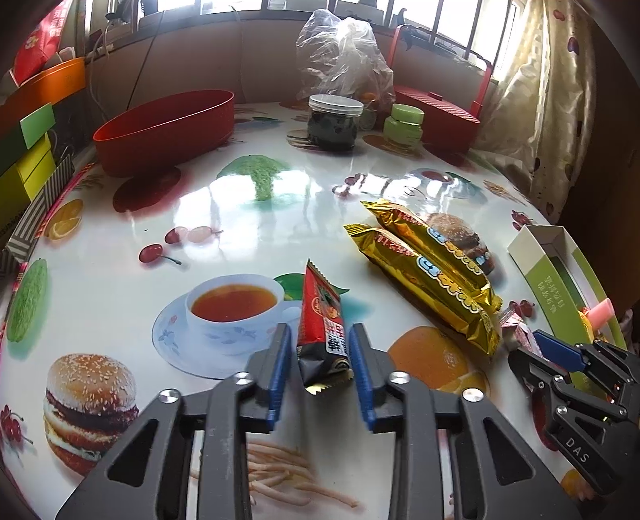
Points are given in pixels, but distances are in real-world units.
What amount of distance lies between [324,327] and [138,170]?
271 mm

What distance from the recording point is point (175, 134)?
21.0 cm

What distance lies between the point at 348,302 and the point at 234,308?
70 mm

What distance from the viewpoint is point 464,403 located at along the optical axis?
0.193 feet

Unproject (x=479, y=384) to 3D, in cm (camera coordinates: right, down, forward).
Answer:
(10.4, 8.0, 12.1)

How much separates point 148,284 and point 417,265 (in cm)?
17.9

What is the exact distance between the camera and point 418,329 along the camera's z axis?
0.471 ft

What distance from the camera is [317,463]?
0.294 feet

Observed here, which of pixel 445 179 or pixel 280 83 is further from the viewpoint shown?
pixel 280 83

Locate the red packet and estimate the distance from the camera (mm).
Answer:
[321,320], 111 mm

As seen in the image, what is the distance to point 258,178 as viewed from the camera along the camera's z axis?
228 mm

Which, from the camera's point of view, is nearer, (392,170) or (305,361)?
(305,361)

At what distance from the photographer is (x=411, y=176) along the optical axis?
0.275 m

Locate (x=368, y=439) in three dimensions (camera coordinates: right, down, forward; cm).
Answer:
(2.5, 9.0, 9.9)

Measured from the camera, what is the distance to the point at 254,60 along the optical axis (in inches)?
14.61

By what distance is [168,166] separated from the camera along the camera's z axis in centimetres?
23.2

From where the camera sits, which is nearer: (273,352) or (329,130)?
(273,352)

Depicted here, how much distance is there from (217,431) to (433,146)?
1.535 ft
